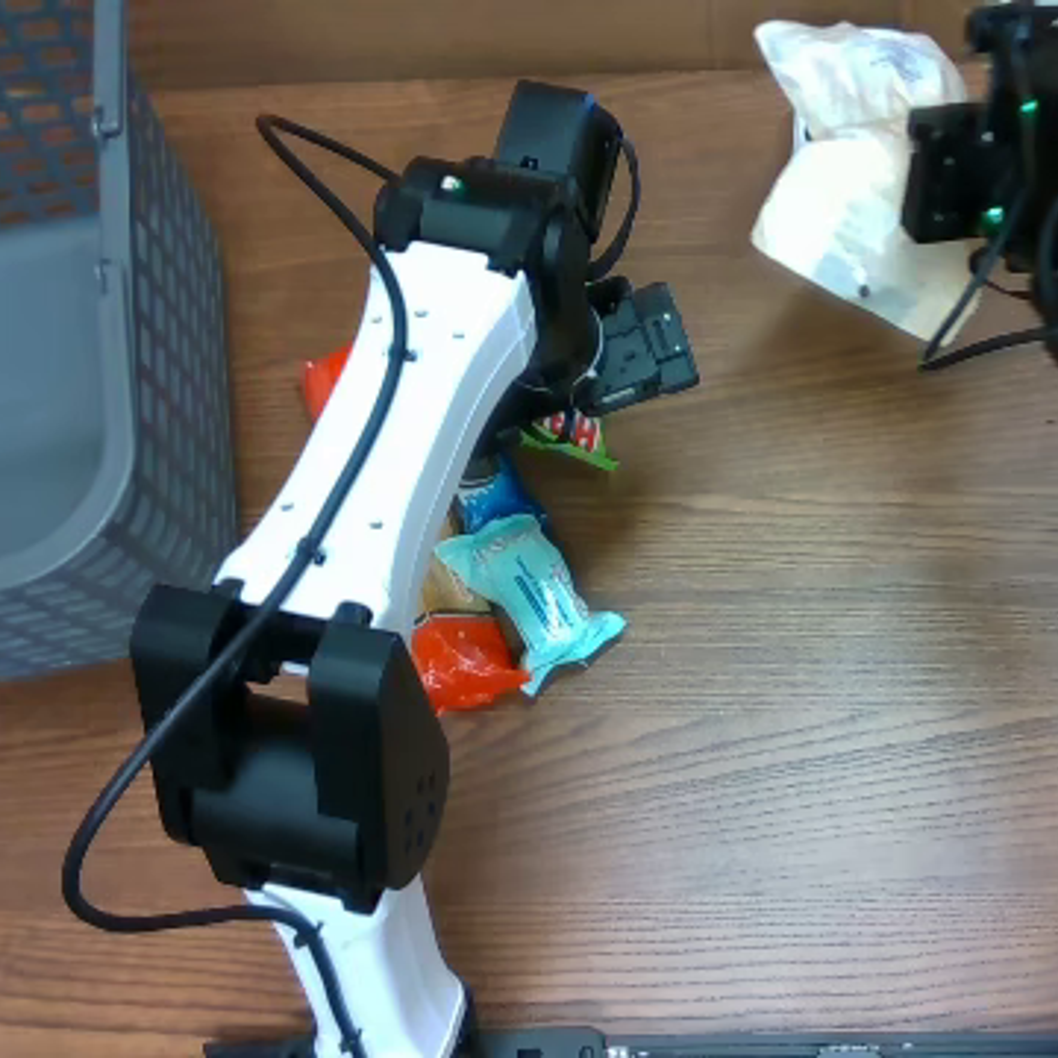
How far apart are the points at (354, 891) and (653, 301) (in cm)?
39.8
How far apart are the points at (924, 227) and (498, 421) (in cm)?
26.2
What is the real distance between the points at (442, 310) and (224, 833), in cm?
21.7
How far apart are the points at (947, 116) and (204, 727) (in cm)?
51.2
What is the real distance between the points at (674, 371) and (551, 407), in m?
0.074
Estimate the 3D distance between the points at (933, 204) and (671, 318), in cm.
16.0
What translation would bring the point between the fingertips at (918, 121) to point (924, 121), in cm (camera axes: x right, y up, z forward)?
0.1, -0.6, -2.1
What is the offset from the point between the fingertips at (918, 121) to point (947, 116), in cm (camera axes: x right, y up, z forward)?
0.6, -2.0, -7.7
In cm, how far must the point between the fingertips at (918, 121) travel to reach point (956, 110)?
8.2
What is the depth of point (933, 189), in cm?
74.2
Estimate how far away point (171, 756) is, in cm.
48.1
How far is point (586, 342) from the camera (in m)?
0.699
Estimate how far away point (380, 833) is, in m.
0.480
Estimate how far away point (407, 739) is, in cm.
48.3
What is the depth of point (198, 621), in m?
0.460
